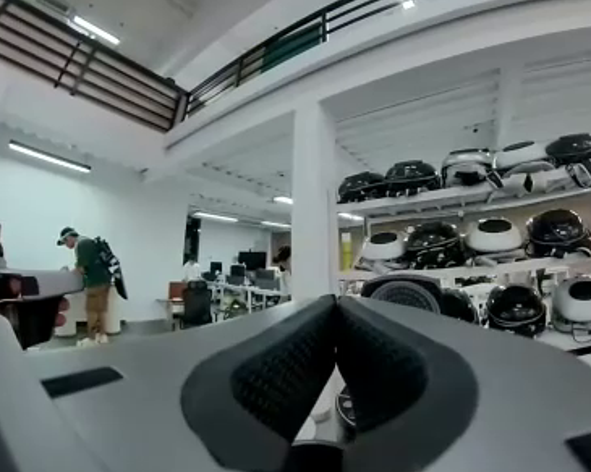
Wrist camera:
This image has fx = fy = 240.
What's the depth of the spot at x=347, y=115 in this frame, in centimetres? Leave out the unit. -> 217.0
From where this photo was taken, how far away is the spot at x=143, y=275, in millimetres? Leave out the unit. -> 4212
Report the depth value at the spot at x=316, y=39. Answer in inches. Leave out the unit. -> 76.6
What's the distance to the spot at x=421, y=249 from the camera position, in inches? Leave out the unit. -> 48.6
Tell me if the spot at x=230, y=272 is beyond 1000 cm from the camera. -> Nope.
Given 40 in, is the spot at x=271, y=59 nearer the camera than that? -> Nope.
